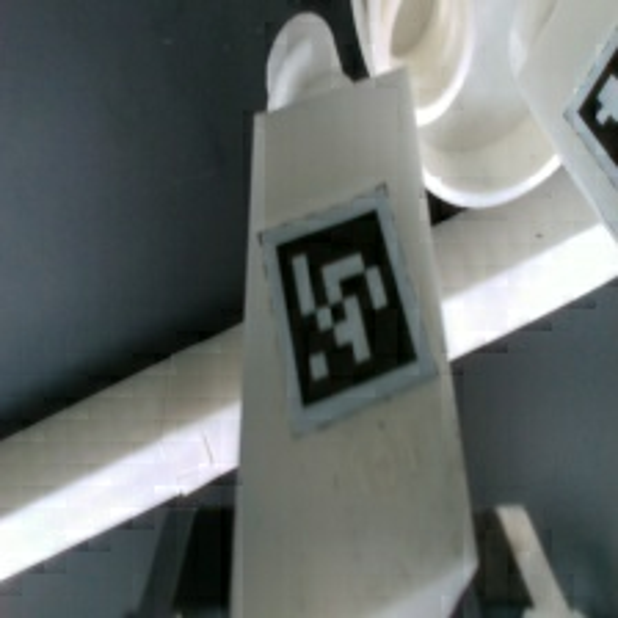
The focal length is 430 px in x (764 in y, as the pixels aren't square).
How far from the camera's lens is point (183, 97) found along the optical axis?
165 mm

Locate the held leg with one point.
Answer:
[343,360]

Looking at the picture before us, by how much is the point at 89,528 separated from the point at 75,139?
9.4 cm

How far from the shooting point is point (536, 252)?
180mm

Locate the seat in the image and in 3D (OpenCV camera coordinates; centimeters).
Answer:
(484,97), at (6.7, -4.5, 17.2)

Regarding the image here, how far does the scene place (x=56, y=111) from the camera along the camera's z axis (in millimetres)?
159

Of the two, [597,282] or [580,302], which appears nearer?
[597,282]

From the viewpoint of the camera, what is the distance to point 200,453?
0.185 m

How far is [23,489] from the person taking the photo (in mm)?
187

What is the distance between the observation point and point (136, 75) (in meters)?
0.159

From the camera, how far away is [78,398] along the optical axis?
0.671ft

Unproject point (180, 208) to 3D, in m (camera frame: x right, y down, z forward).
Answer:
(-0.055, -0.022, 0.180)

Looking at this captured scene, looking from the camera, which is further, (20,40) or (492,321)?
(492,321)

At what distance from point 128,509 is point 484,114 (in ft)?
0.576

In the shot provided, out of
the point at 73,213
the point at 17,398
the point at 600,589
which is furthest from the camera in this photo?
the point at 600,589

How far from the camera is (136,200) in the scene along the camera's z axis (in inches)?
6.91

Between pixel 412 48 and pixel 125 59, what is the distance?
4.10 inches

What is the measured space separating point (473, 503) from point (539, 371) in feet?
0.218

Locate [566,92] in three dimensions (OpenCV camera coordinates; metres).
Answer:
(0.078, -0.037, 0.135)
